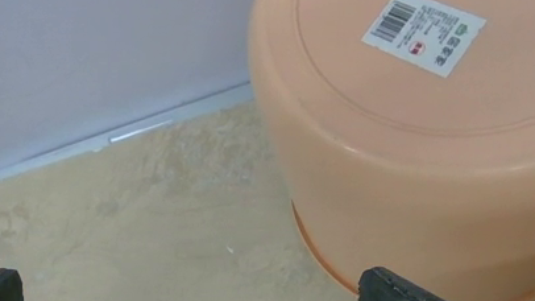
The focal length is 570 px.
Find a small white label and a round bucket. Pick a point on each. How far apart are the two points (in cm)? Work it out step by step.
Small white label: at (423, 31), depth ≈ 25.1 cm
Round bucket: at (489, 31), depth ≈ 24.2 cm
Difference in the image plane ≈ 2.5 cm
Depth difference = 25.1 − 24.2 = 0.9 cm
Distance = √(difference in the image plane² + depth difference²) = √(2.5² + 0.9²) = 2.7 cm
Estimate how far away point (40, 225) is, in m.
0.593
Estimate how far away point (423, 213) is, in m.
0.251
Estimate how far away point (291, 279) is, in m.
0.490
